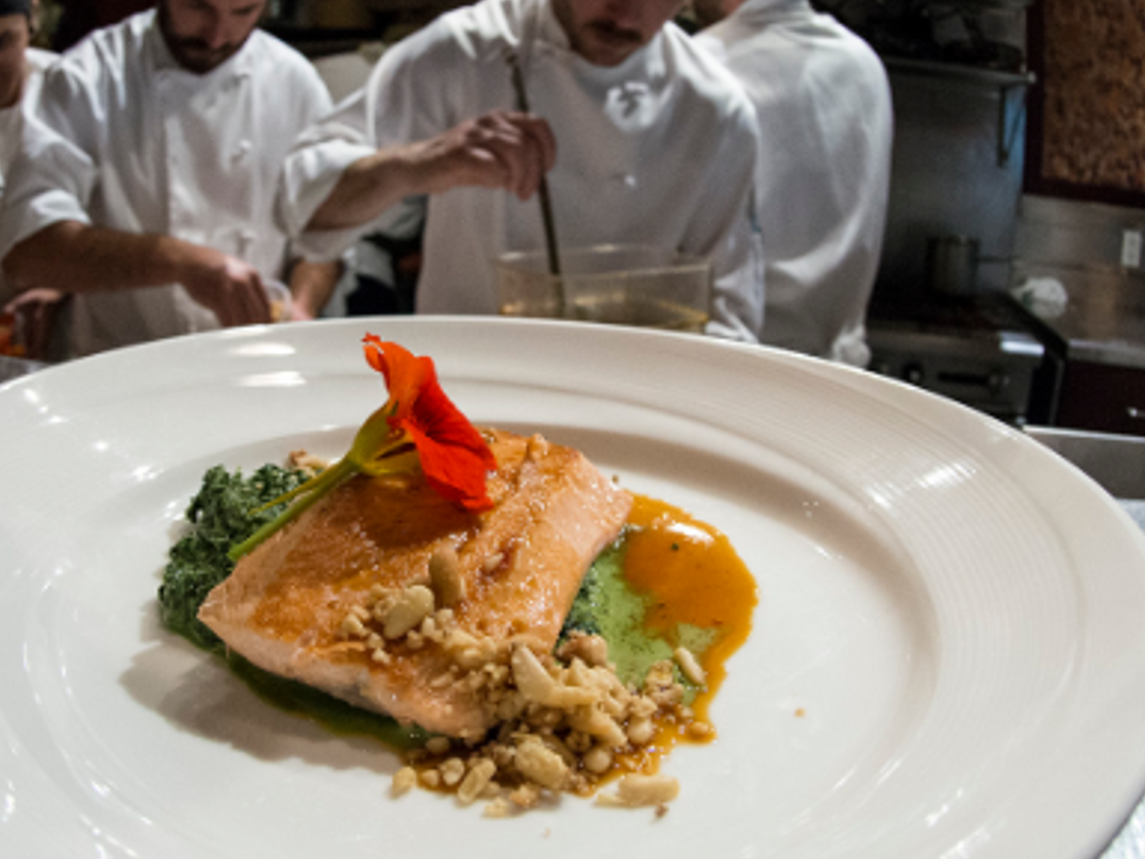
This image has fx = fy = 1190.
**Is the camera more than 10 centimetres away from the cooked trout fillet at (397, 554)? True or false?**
True.

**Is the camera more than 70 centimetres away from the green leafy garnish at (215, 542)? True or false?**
False.

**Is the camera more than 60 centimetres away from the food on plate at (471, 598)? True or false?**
False.

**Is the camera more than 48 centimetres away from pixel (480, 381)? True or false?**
False.

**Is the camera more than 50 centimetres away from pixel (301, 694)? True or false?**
False.

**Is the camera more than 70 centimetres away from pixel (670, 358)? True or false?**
False.

